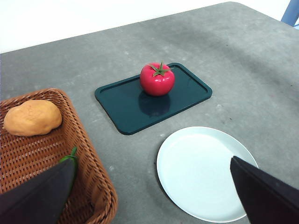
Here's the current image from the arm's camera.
Can you tell how far the tomato at (x=157, y=79) is from the camera, in centimetres? Roughly is fine. 48
i need the depth for the tray at (x=122, y=107)
In centimetres, please. Roughly is fine. 49
What is the Euclidean distance between the tray at (x=122, y=107) and the green vegetable at (x=73, y=152), in centimetres? Roughly is fine. 16
Give the depth of the green vegetable at (x=73, y=152) relative to the camera. In centimetres, please. Roughly is fine. 36
How far into the scene is the spot at pixel (x=91, y=103), counting from the camera, in centimetres? Roughly is fine. 50
